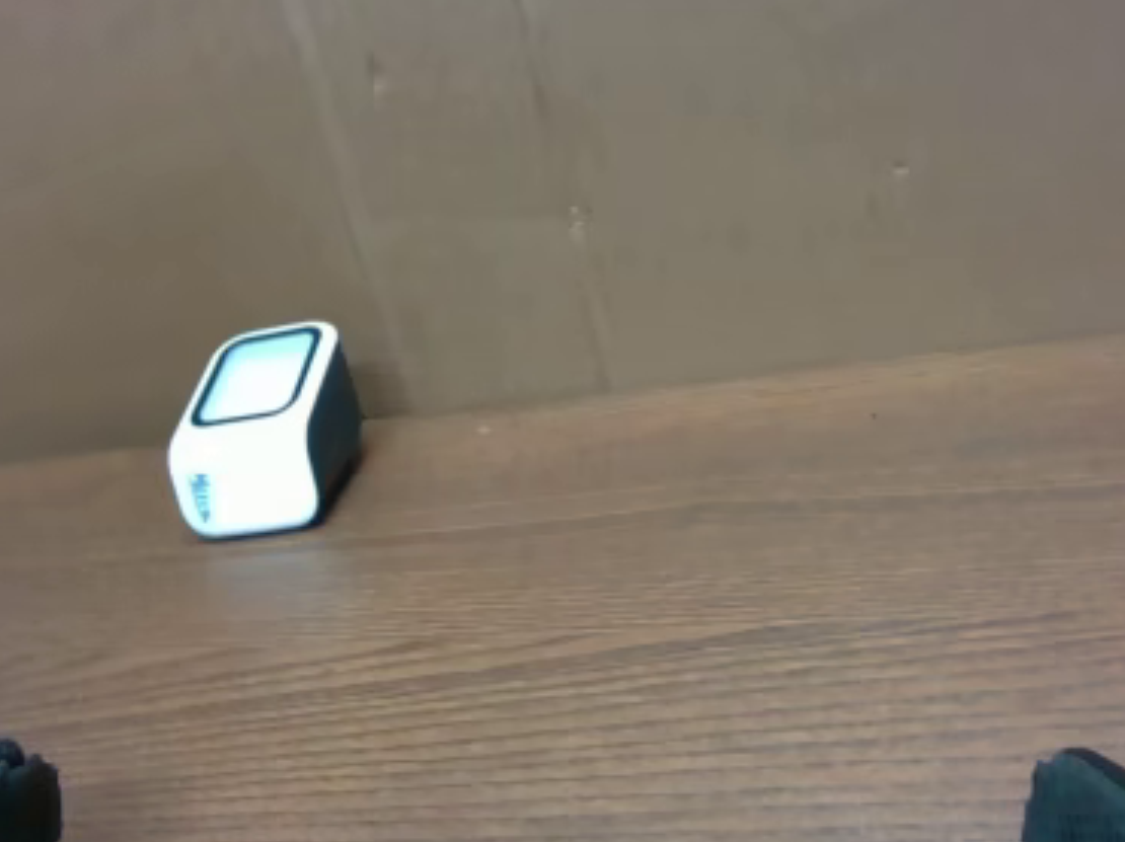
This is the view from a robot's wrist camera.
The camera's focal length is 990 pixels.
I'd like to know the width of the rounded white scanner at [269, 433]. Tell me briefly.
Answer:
Somewhere near 0.117 m.
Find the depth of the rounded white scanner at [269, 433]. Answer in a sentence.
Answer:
I'd estimate 0.565 m.
